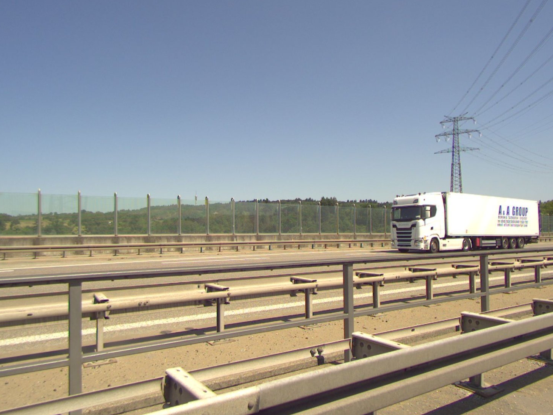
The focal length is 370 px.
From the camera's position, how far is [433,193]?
85.3 ft

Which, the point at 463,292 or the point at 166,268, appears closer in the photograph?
the point at 463,292

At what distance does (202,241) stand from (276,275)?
13173 mm

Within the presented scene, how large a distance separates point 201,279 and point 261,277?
67.2 inches

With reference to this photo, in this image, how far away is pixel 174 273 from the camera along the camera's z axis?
39.0 feet

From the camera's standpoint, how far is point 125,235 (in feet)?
71.7

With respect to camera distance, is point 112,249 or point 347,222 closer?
point 112,249

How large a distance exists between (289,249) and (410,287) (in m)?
17.6

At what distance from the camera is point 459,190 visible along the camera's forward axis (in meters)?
27.4

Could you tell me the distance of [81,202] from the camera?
20605 millimetres

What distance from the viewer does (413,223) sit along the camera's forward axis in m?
26.5

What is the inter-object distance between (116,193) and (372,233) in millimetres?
22368

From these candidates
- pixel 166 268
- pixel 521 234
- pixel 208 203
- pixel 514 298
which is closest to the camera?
pixel 514 298

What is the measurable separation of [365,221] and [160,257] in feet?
69.2

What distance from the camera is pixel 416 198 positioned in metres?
26.6

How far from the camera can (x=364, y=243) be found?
3353cm

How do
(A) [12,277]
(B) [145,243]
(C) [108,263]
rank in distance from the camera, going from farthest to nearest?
(B) [145,243], (C) [108,263], (A) [12,277]

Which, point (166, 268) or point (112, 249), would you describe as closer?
point (166, 268)

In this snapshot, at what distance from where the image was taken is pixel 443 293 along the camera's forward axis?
7525 millimetres

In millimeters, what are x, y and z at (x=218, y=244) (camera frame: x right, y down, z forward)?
(-3990, 2441, 25373)

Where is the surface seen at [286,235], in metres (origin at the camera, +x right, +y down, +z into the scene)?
(0.77, 2.08, 28.98)

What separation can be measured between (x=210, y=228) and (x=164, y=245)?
146 inches

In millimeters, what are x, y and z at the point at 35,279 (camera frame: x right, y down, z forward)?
(-7210, 2070, 10588)
